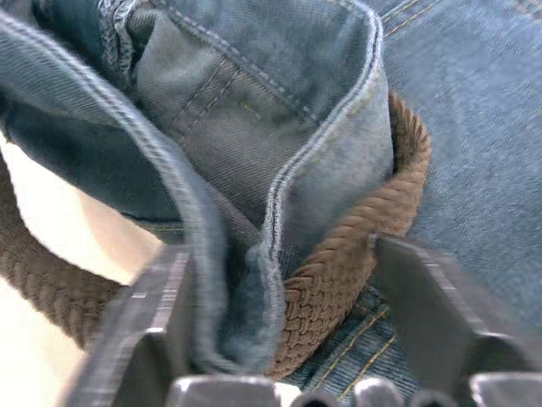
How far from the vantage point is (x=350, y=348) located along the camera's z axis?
11.7cm

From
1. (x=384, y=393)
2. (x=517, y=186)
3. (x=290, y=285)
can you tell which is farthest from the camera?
(x=517, y=186)

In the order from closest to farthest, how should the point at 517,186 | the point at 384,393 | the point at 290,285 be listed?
1. the point at 384,393
2. the point at 290,285
3. the point at 517,186

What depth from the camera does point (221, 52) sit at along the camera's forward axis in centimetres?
14.9

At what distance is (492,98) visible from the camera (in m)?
0.154

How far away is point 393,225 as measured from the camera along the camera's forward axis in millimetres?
119

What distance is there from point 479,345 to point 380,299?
0.059 m

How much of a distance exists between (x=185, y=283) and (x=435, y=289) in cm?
5.5

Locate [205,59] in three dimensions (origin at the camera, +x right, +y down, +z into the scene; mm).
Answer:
(-30, -64, 150)

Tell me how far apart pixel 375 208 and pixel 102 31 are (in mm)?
135

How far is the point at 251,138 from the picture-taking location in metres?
0.147

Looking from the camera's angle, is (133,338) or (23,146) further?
(23,146)

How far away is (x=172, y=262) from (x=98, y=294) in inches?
1.65

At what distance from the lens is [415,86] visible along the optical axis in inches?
6.45

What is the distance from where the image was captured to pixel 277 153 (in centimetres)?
14.4

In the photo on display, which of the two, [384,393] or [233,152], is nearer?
[384,393]

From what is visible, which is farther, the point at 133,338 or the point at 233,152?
the point at 233,152

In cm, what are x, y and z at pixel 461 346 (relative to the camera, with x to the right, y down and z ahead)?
(3.7, 2.8, 6.4)

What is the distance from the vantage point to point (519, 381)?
5.5 centimetres

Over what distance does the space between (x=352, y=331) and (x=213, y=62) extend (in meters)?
0.127

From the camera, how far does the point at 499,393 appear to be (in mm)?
53

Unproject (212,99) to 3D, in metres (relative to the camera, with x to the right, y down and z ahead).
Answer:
(-0.027, -0.047, 0.153)

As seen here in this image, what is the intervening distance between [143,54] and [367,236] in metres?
0.119
